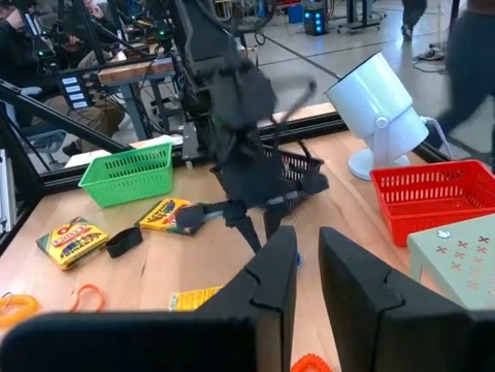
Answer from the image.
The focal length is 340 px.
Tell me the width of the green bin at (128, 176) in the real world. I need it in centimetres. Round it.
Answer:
Roughly 15 centimetres.
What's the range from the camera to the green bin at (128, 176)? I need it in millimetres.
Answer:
Roughly 566 millimetres.
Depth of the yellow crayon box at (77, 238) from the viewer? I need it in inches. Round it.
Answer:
Roughly 20 inches.
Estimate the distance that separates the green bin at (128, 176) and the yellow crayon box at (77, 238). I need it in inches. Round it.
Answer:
Roughly 5 inches.
